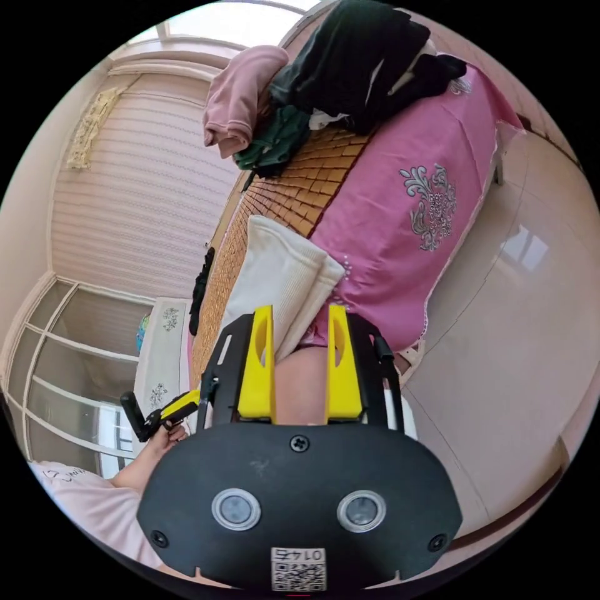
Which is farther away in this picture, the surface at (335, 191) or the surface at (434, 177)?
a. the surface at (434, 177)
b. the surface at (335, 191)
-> b
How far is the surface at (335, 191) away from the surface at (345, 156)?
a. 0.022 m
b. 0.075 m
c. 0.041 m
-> b
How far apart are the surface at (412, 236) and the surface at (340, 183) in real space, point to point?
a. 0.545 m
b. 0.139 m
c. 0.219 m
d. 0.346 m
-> b
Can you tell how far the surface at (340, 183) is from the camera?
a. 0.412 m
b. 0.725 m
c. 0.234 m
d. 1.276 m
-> c
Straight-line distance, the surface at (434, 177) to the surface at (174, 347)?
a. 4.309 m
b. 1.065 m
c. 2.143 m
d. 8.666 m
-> c
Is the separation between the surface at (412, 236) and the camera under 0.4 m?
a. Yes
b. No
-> a
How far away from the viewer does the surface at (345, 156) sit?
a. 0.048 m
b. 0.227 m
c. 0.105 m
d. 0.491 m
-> b
